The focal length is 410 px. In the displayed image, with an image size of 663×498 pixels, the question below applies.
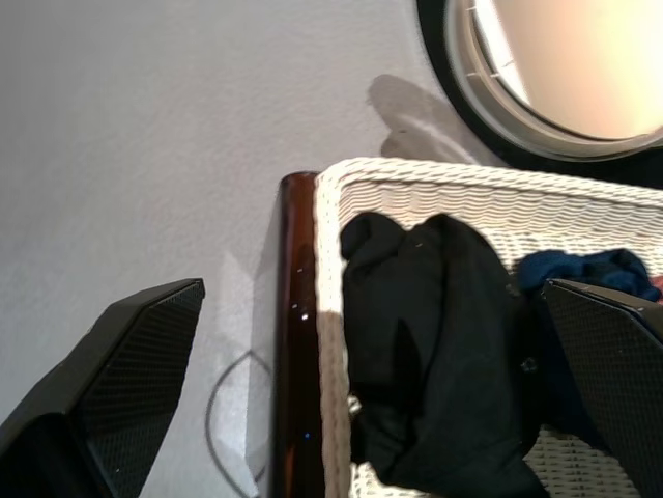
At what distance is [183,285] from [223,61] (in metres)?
0.797

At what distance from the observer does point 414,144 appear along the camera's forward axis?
74.3 centimetres

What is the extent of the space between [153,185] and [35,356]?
1.026ft

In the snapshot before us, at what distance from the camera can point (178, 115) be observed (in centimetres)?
73.6

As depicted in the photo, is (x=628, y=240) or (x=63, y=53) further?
(x=63, y=53)

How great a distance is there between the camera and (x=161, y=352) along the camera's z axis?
0.089 meters

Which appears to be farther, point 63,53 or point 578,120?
point 63,53

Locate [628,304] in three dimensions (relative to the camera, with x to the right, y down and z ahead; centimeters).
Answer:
(5.9, 1.0, 8.1)

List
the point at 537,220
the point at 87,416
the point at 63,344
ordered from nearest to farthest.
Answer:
the point at 87,416 < the point at 537,220 < the point at 63,344

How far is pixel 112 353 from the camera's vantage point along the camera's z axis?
0.237 ft

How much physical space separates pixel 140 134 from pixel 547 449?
743 mm

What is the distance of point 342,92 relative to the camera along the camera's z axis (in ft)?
2.534

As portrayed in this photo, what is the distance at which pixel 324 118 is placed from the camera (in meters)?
0.751

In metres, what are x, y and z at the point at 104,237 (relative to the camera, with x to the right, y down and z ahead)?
(-0.368, -0.028, 0.656)

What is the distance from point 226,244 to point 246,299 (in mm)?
98

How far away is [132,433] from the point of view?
0.253ft

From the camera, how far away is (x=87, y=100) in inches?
29.06

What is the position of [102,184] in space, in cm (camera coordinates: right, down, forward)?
(-38.9, -11.8, 68.5)

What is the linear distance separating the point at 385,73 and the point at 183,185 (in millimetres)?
439

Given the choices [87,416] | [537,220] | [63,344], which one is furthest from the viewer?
[63,344]

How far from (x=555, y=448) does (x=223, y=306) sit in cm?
47.0

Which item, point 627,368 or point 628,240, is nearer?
point 627,368

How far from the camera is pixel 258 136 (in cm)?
73.1
